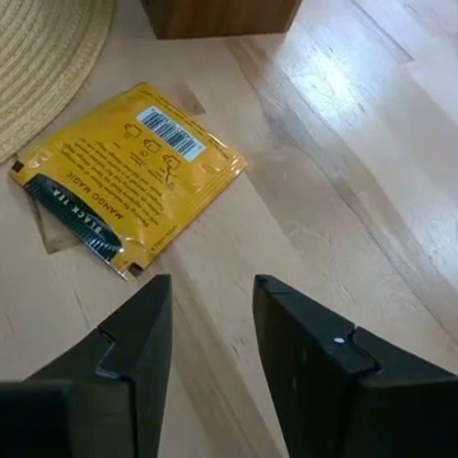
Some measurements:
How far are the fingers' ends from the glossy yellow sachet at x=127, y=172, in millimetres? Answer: Distance is 73 mm.
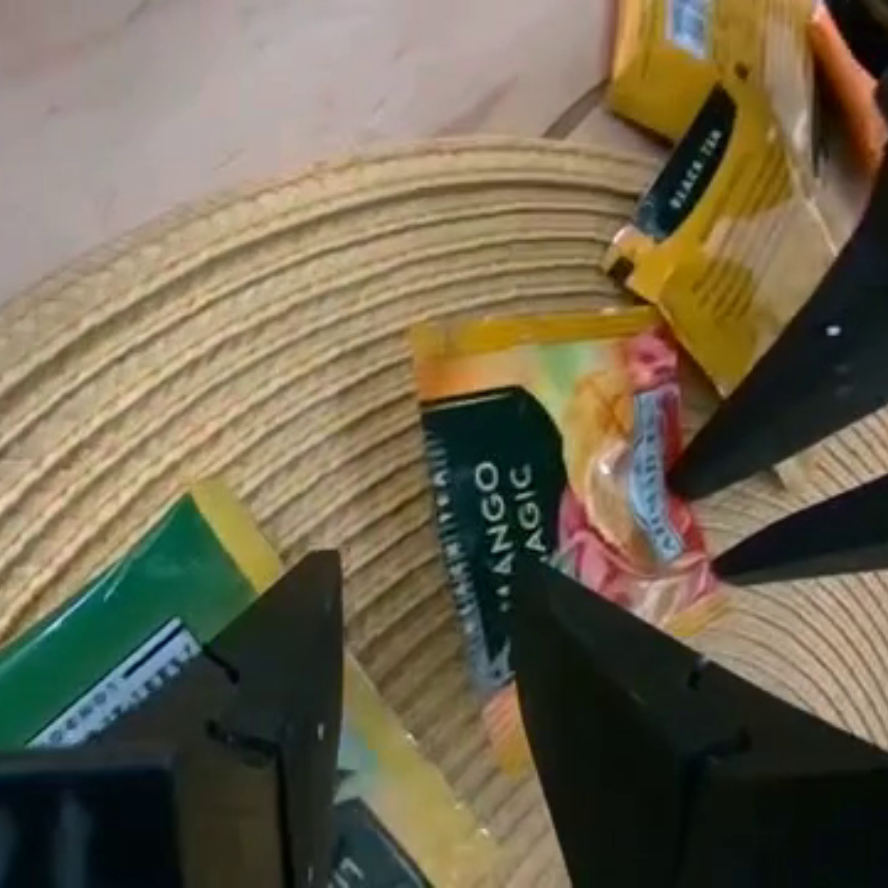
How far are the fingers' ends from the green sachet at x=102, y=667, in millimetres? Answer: Distance is 45 mm.
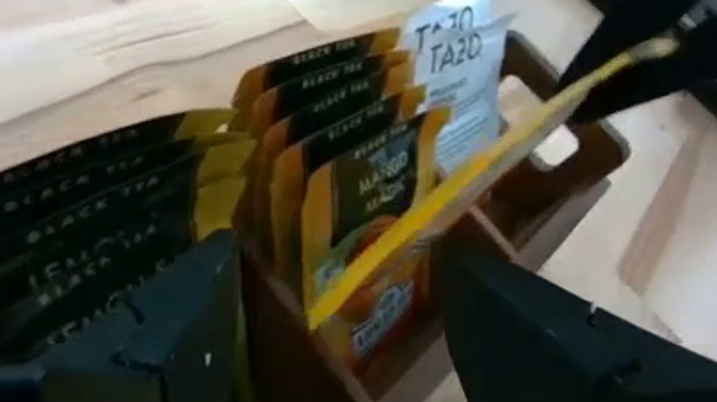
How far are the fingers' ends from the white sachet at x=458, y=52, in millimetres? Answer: Distance is 118 mm.
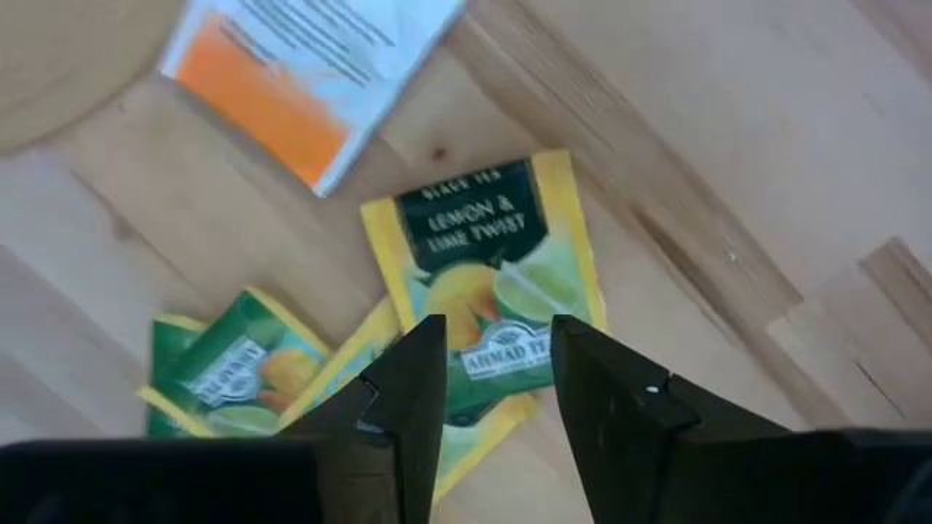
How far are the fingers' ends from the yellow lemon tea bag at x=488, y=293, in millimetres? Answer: Distance is 42 mm.
